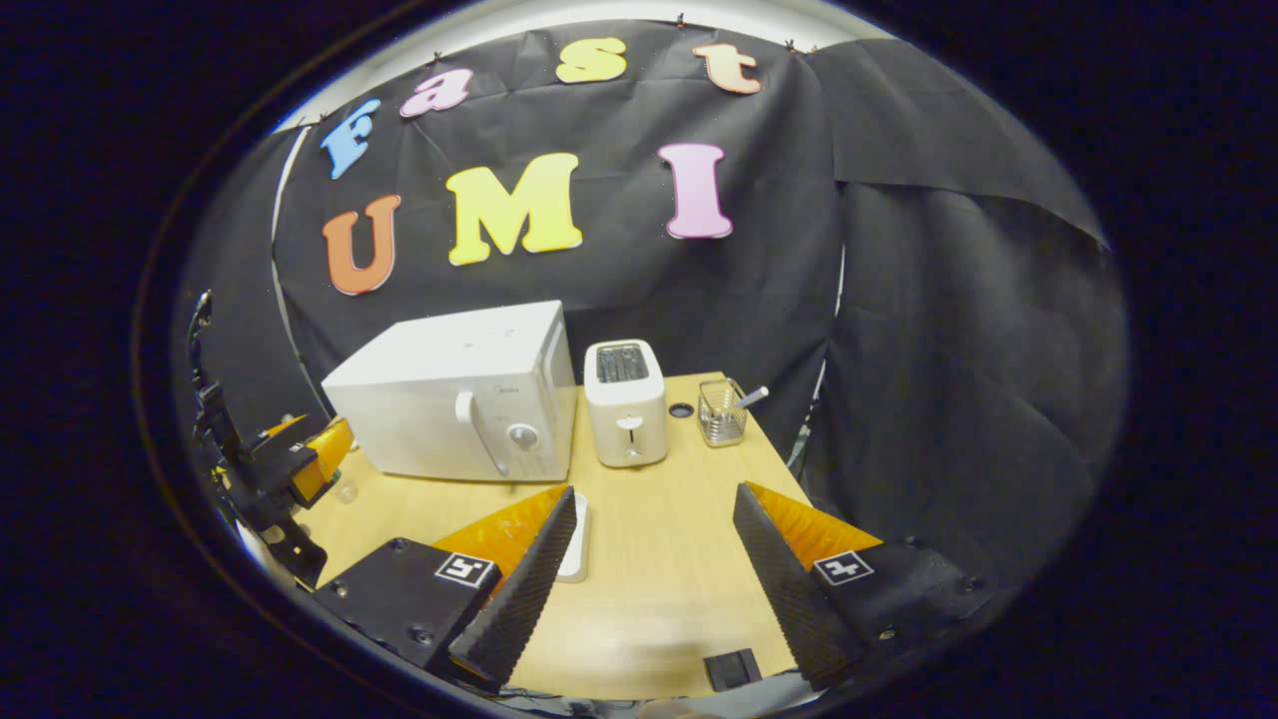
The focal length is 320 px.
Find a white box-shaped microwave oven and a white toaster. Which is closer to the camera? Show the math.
White box-shaped microwave oven: at (454, 390), depth ~ 37.4 cm
White toaster: at (623, 370), depth ~ 54.2 cm
Compare the depths: 37.4 < 54.2
Answer: white box-shaped microwave oven
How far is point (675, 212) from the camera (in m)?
0.705
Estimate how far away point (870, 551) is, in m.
0.062
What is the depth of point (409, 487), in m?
0.452
